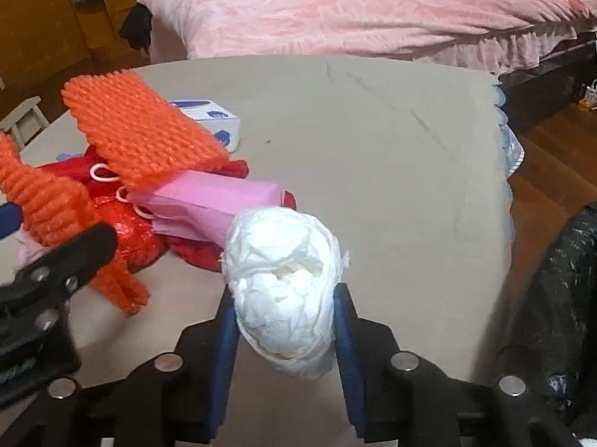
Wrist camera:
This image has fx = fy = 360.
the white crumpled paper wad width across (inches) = 1.2
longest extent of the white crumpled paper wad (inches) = 1.9
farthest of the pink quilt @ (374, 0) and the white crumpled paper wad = pink quilt
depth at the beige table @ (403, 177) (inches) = 9.6
